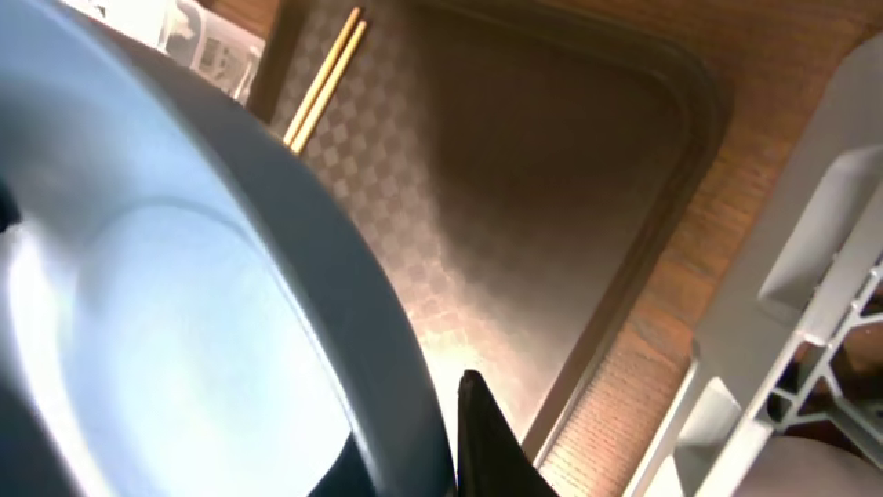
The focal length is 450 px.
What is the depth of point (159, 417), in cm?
13.3
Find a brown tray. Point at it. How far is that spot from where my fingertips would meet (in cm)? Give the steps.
Where the fingertips would meet: pixel (436, 411), depth ≈ 9.5 cm
Brown tray: pixel (511, 151), depth ≈ 27.1 cm
Forward = object depth − fingertip depth = 27.1 − 9.5 = 17.6 cm
Right of the fingertips ≈ 4.5 cm
Down from the fingertips ≈ -9.2 cm
Straight-line distance = √(forward² + right² + down²) = √(17.6² + 4.5² + (-9.2)²) = 20.4 cm
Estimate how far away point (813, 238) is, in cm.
16.4
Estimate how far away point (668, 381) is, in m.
0.24
